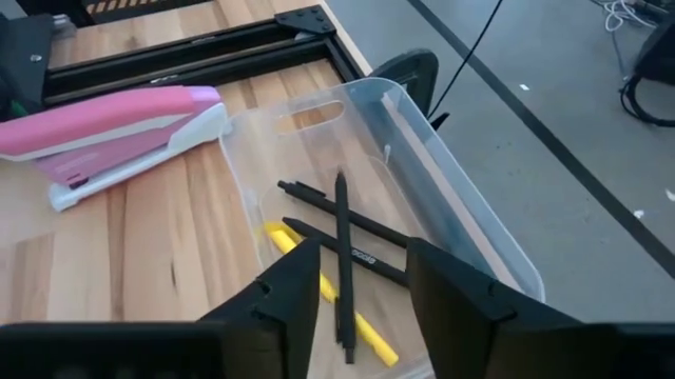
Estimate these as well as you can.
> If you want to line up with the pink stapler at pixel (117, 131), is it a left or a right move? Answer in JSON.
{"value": "left"}
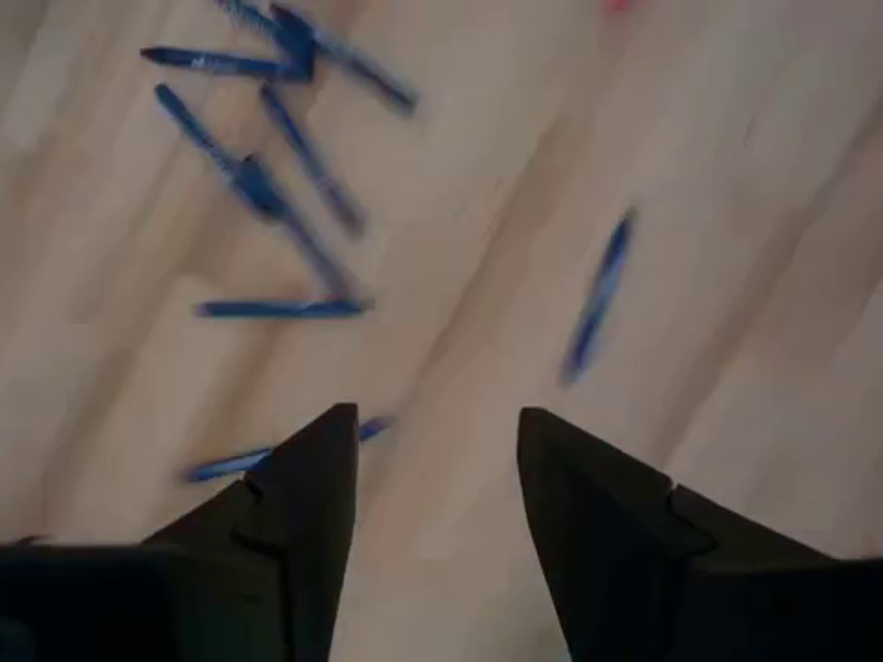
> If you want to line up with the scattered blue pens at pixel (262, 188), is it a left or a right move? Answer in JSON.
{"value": "left"}
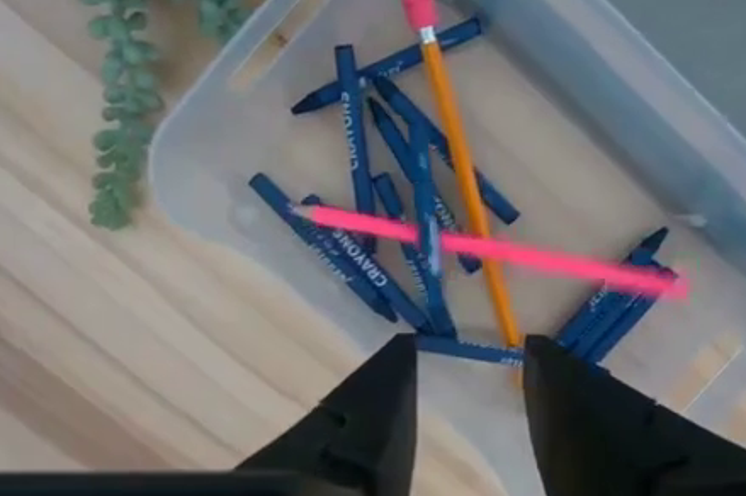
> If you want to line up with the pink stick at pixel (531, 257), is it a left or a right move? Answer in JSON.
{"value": "right"}
